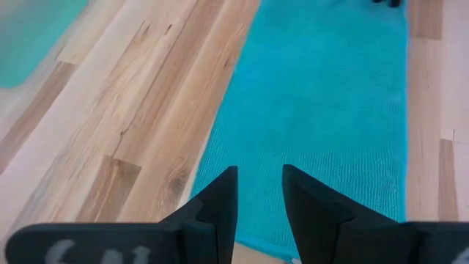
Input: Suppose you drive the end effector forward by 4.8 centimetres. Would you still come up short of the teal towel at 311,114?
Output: yes
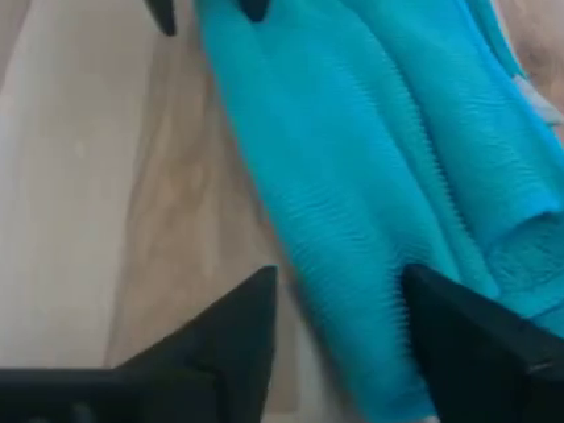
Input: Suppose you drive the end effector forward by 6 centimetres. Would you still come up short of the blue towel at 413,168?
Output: no
